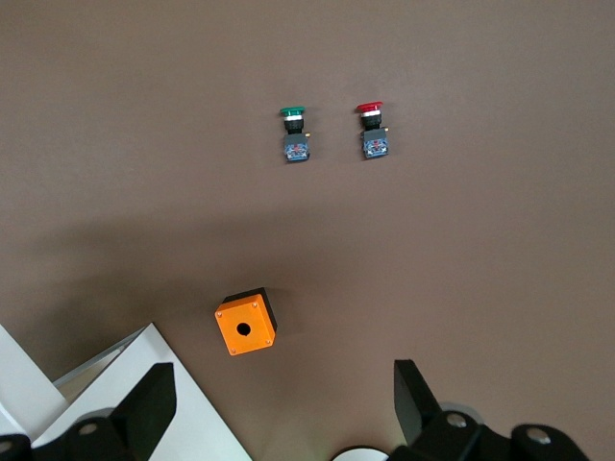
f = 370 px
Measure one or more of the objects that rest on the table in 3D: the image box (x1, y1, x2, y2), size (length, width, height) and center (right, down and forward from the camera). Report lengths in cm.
1. orange box: [215, 287, 277, 355], [8.7, 8.1, 6.1], [-9.5, 14.3, 61.2] cm

